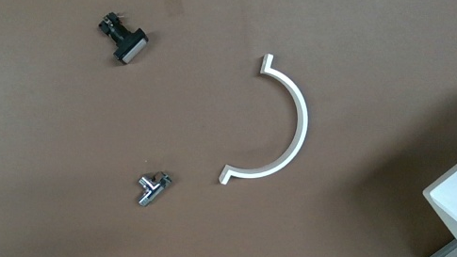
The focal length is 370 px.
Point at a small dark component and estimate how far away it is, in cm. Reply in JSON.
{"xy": [129, 43], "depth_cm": 48.1}
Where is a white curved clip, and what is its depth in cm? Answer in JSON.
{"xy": [230, 171], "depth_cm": 53.4}
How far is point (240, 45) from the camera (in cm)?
51.2
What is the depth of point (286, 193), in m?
0.56
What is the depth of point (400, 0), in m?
0.50
